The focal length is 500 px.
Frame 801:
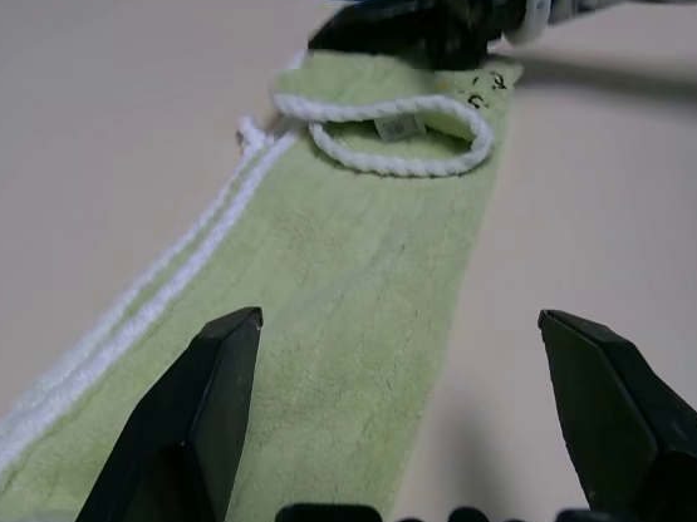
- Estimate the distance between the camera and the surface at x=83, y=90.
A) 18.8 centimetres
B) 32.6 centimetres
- B
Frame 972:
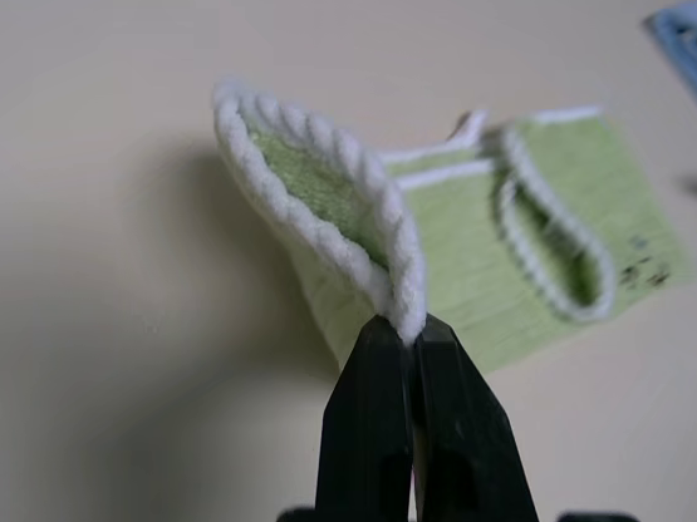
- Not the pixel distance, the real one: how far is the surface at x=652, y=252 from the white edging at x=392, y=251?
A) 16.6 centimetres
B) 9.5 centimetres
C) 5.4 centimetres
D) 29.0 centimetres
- D
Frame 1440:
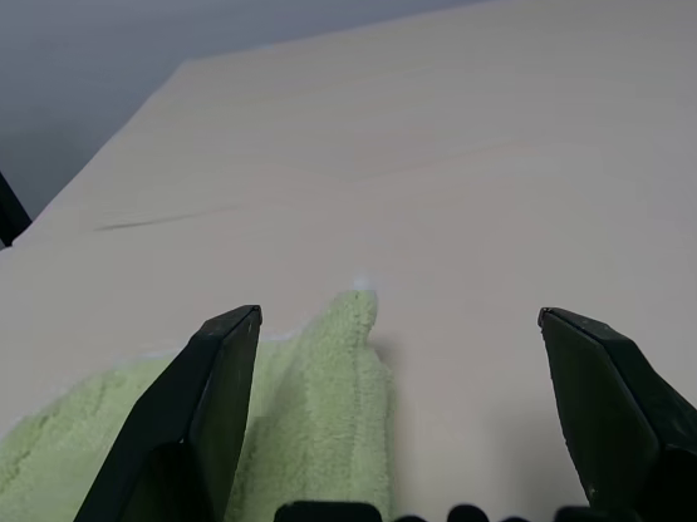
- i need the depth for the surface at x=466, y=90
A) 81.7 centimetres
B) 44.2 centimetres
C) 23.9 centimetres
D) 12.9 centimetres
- B
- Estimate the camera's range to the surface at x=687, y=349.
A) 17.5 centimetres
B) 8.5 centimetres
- A
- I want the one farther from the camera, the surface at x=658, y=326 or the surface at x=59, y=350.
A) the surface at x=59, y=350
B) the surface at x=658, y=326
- A
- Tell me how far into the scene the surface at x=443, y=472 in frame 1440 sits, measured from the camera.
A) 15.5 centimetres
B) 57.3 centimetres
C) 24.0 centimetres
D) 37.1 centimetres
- A
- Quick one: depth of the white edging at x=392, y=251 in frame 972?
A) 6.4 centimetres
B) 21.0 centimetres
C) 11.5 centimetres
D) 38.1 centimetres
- C
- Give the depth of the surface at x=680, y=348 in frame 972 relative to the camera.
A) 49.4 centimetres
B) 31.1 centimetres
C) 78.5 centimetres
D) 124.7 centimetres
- B
